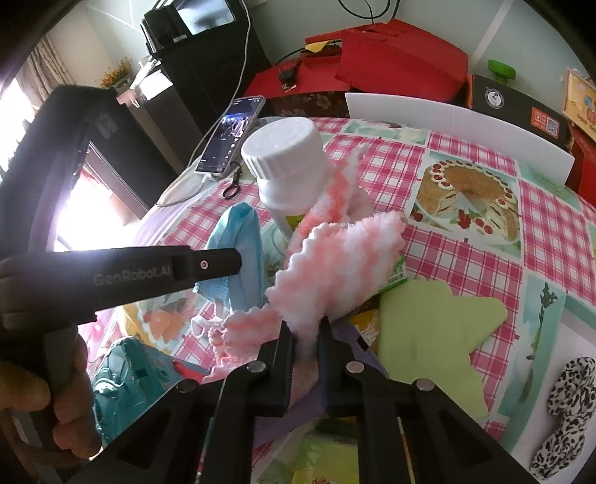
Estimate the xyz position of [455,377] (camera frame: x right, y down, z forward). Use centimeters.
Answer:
(8.8, 6.6, 9.7)

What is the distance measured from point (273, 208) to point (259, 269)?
46mm

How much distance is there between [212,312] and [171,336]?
0.06m

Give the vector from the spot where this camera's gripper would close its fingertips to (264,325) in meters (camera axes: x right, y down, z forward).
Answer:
(-0.023, 0.000, 0.000)

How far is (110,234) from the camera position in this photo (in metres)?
1.32

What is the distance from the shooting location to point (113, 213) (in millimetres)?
1270

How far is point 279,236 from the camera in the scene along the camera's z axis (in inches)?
8.54

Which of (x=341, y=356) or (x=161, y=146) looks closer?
(x=341, y=356)

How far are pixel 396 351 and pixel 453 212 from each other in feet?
0.46

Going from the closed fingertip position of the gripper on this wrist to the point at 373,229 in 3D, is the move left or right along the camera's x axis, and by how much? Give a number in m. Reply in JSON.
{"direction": "right", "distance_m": 0.036}

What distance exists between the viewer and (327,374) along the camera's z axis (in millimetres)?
75

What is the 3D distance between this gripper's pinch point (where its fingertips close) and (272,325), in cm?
1.9

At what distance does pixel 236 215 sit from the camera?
152 mm

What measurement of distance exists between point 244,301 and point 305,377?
0.238ft

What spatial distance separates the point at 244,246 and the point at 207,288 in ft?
0.13

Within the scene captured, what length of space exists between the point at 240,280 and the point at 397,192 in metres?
0.16

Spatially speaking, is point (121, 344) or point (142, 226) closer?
point (121, 344)

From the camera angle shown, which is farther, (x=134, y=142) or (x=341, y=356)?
(x=134, y=142)

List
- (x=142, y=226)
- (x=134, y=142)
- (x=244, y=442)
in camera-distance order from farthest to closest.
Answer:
(x=134, y=142) > (x=142, y=226) > (x=244, y=442)

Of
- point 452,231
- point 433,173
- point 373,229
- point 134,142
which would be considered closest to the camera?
point 373,229

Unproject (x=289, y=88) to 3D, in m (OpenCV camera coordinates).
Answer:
(-0.028, -0.371, 0.385)

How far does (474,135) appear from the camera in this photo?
0.23m

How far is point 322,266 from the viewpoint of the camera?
4.39 inches

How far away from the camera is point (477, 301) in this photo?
0.13 metres

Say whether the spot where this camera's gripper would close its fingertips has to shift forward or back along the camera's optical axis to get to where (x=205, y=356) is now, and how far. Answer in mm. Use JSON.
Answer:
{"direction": "forward", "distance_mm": 41}

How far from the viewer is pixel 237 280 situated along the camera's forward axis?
15.4 centimetres

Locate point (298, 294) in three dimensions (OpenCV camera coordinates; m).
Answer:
(-0.002, 0.015, 0.108)
